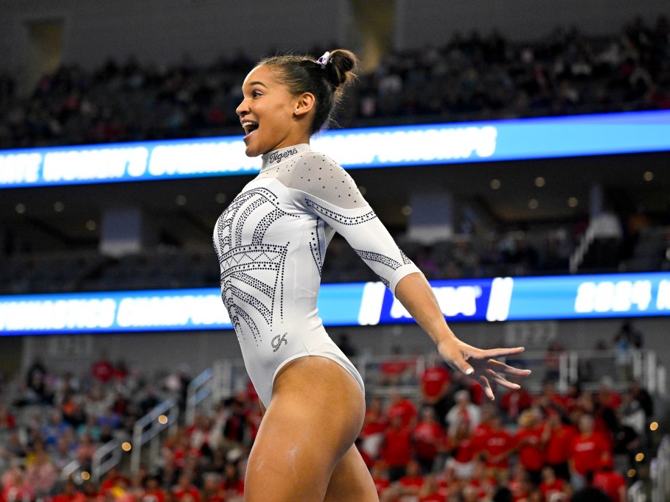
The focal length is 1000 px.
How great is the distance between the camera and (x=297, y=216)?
118 inches

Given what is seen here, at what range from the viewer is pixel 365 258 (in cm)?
294

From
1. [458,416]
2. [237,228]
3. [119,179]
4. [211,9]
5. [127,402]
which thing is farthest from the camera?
[211,9]

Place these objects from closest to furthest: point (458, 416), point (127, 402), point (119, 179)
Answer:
1. point (458, 416)
2. point (127, 402)
3. point (119, 179)

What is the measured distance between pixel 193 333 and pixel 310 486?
21735 millimetres

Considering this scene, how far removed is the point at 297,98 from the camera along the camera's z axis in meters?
3.16

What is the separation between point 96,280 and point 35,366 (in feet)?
7.82

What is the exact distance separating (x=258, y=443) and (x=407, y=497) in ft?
29.3

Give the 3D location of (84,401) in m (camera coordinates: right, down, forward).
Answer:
(-4.61, 2.77, 18.40)

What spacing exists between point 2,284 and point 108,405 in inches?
270

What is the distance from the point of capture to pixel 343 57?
10.7 ft

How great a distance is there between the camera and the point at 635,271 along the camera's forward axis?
19306 mm

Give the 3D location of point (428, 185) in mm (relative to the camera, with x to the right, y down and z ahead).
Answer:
(2227, -1570, 23888)

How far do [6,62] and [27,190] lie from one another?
7.70 meters

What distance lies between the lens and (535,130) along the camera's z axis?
20865 millimetres

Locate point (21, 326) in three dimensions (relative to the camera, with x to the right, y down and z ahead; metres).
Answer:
(-7.23, 1.74, 23.05)

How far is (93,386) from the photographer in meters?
19.5

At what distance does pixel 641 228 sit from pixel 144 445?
11036mm

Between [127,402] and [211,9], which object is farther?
[211,9]

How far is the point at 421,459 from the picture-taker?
12647 mm

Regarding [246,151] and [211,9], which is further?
[211,9]

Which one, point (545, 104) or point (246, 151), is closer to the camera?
point (246, 151)

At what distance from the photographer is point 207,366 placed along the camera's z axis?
24.3 meters
